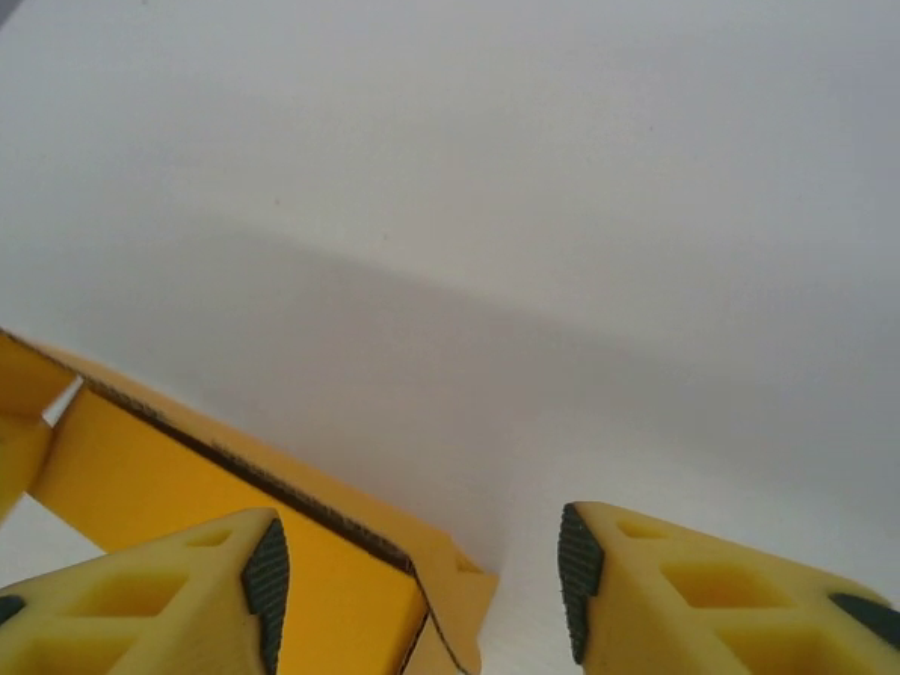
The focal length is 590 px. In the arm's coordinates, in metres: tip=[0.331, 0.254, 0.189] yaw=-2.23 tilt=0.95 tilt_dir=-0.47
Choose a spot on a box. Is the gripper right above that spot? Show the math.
Box: at (191, 479)
Going straight down, the gripper lands at: (534, 580)
Error right in the image ≈ -0.098 m
Error up in the image ≈ 0.027 m
Image right, in the arm's axes = (cos(yaw), sin(yaw)) = (cos(-2.23), sin(-2.23)) = (-0.612, -0.790)
Image up, in the arm's axes = (-sin(yaw), cos(yaw)) = (0.790, -0.612)
Move = error right * image right + error up * image up = -0.098 * (-0.612, -0.790) + 0.027 * (0.790, -0.612) = (0.081, 0.061) m
Goal = tip + move = (0.331, 0.254) + (0.081, 0.061) = (0.412, 0.315) m
Length of the move = sqrt(0.081^2 + 0.061^2) = 0.101 m
Lined up (within 0.02 m)? 0.101 >= 0.02, so no
